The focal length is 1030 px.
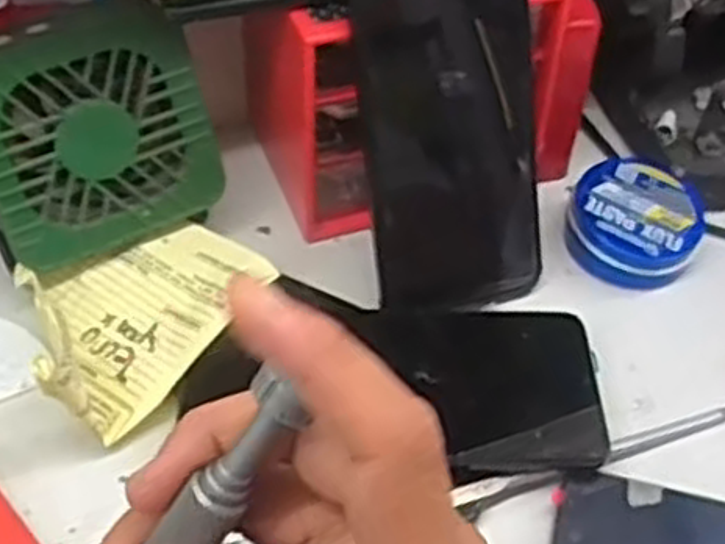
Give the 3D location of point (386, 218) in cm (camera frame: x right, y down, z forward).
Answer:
(1.0, -2.3, 43.8)

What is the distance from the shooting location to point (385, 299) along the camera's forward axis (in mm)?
450

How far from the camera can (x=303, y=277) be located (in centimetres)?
48.3

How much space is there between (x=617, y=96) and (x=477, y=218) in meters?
0.148

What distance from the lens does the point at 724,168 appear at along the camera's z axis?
50.9cm

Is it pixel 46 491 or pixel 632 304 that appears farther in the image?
pixel 632 304

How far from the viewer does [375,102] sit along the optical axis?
41.6 cm

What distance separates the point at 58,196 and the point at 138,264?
0.152 feet

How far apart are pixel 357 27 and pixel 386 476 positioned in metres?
0.233

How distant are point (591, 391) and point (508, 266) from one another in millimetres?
71

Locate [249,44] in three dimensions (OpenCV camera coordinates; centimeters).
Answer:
(-5.6, -11.4, 51.1)

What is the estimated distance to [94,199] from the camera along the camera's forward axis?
1.455 feet

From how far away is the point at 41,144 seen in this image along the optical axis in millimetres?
432

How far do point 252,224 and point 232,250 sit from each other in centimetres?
5.1

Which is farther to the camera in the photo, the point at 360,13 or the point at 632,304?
the point at 632,304

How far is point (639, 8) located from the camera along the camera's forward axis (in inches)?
19.34

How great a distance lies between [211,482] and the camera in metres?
0.257

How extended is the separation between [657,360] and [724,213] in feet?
0.351

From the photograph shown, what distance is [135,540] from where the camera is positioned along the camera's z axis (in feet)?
0.890

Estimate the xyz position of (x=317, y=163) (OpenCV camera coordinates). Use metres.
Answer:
(-0.021, -0.051, 0.478)
